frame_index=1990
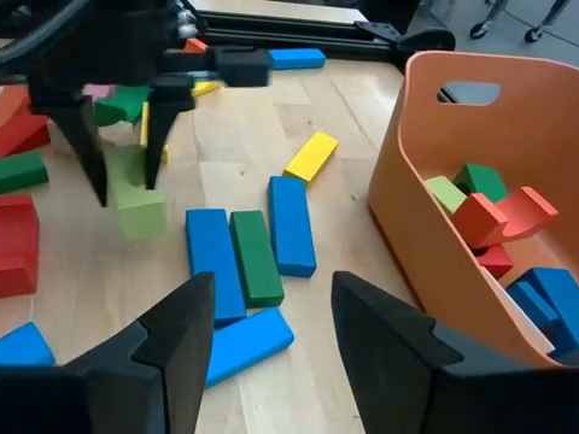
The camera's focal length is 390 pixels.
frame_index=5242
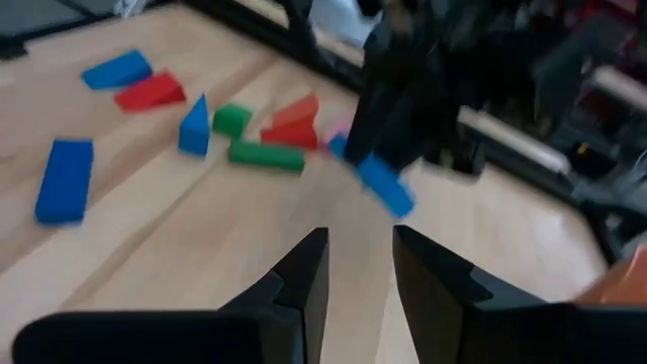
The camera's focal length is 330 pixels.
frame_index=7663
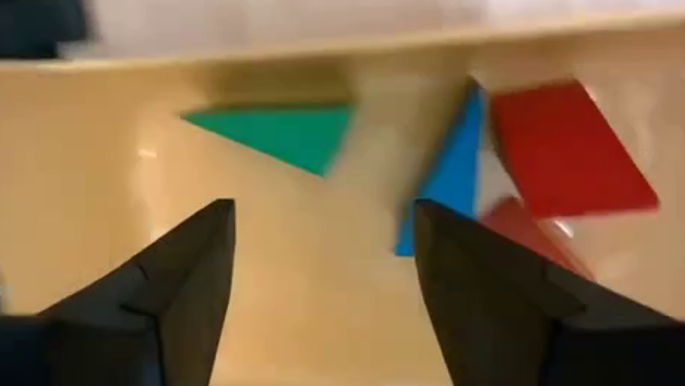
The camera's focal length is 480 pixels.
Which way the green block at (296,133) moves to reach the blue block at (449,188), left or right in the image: right.
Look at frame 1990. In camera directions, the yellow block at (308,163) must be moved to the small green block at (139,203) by 4.8 in to the left, 1.5 in down and 4.1 in back.
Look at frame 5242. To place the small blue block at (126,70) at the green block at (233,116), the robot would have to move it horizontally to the right in the image.
